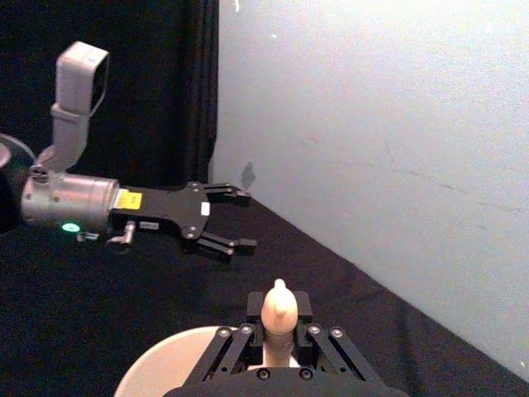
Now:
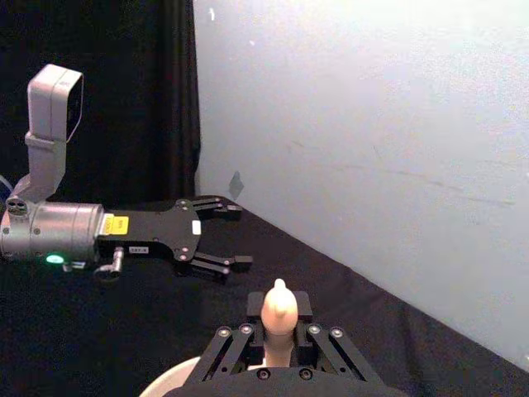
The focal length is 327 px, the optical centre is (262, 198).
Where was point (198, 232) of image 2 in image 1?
[207, 213]
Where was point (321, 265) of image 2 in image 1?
[325, 259]
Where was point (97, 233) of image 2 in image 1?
[112, 206]
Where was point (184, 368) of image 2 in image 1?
[184, 338]
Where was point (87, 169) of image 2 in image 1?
[105, 151]
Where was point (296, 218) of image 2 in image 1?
[304, 212]
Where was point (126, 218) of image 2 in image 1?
[140, 195]
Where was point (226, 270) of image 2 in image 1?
[231, 251]
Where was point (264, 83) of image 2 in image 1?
[282, 76]
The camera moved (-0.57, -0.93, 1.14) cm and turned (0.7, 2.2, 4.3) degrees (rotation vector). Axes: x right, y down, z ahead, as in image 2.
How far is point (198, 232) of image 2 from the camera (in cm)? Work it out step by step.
In image 1: (207, 213)
Lens distortion: small
Corrected for the turn = (207, 213) rotated by (-0.7, -2.2, -4.3) degrees = (195, 222)
Shift in y = 222 − 232 = -10 px
Pixels from centre = 222 − 198 = 24 px
Depth = (focal length × move down − pixels from centre × move ahead) / shift = (327 × (-0.93) − 24 × 1.14) / (-10) = (-304.11 − 27.36) / (-10) = -331.47 / (-10) = 33.1 cm
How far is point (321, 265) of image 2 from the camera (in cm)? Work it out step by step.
In image 1: (325, 259)
Lens distortion: small
Corrected for the turn = (325, 259) rotated by (-0.7, -2.2, -4.3) degrees = (317, 258)
Shift in y = 258 − 265 = -7 px, too small to triangulate
Depth ≈ 54.5 cm
